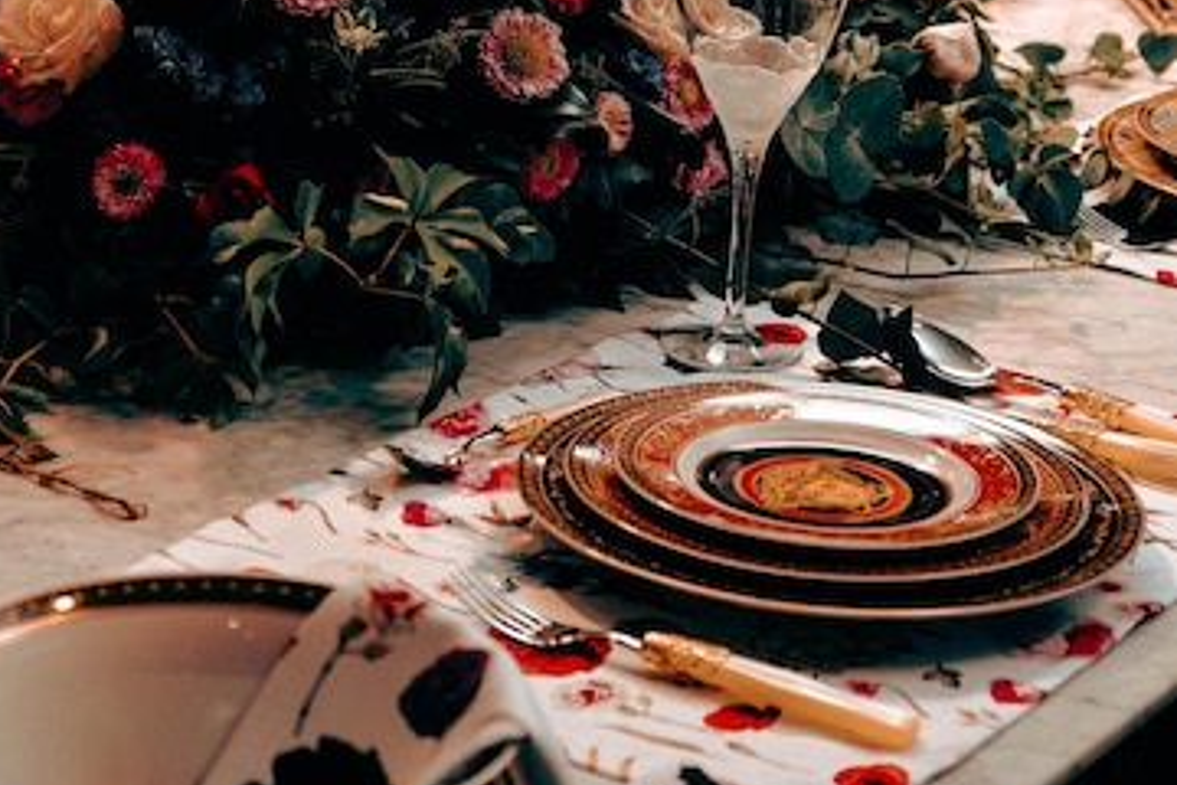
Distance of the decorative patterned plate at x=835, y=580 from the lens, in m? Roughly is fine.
~2.0 metres.
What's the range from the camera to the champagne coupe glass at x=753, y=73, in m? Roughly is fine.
~2.2 metres.
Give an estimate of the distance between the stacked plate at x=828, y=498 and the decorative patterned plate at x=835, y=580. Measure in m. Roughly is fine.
~0.1 metres.
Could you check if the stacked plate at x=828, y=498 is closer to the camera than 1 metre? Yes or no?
No.
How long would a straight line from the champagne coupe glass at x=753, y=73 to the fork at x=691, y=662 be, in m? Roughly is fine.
~0.4 metres.
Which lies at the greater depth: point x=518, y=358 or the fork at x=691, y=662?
Point x=518, y=358.
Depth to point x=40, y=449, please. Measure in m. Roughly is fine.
~2.2 metres.
